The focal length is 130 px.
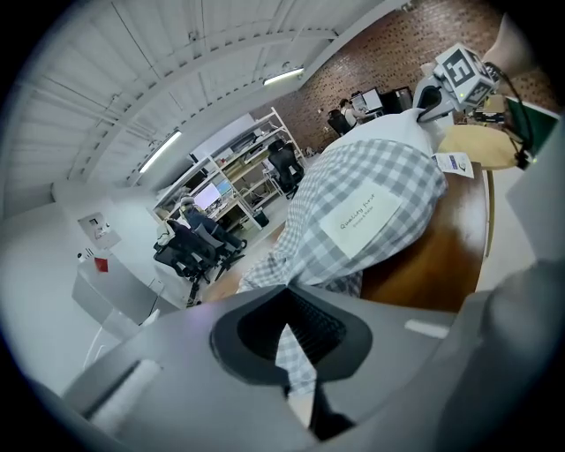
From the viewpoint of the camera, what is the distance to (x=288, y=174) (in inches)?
87.89

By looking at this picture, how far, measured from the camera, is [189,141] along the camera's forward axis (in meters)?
2.60

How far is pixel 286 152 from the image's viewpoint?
209.4 centimetres

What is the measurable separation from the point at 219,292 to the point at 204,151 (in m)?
6.36

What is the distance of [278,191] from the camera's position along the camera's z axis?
3.16 metres

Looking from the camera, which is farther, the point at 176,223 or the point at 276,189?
the point at 276,189

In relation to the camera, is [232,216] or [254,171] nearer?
[232,216]

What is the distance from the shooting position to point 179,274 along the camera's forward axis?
5.722 feet

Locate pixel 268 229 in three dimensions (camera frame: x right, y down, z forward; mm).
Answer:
(-266, 182, 2221)

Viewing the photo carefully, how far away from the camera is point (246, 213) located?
219.5 centimetres

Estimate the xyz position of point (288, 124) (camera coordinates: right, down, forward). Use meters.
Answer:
(0.141, -3.827, 4.872)

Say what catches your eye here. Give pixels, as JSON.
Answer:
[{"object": "checked pillowcase", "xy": [372, 194]}]

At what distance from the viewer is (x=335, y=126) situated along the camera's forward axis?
2204 millimetres

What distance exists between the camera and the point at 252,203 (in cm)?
328.8

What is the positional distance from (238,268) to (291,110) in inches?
217.01

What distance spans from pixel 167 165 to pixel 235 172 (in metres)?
1.92

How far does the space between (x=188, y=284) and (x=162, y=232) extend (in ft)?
4.19

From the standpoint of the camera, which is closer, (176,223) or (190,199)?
(176,223)
